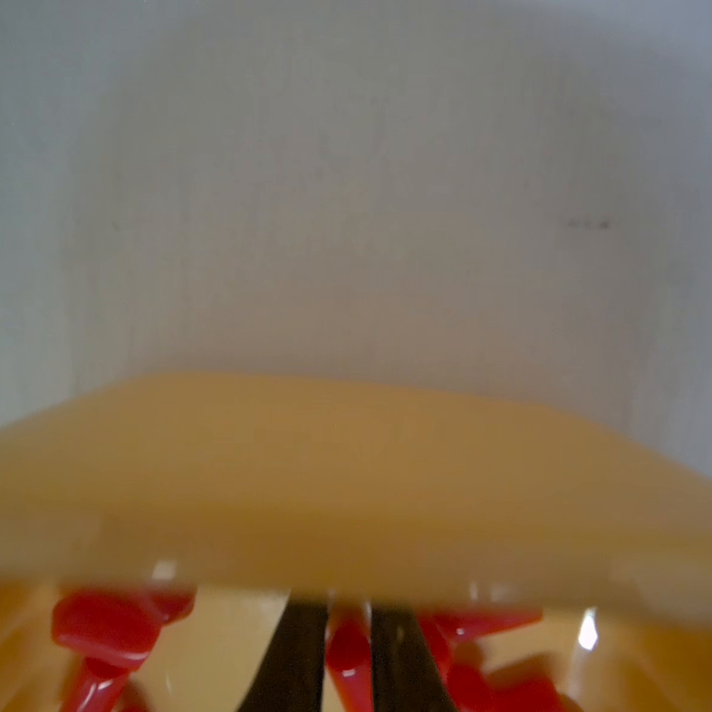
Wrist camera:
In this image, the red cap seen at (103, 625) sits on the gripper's left.
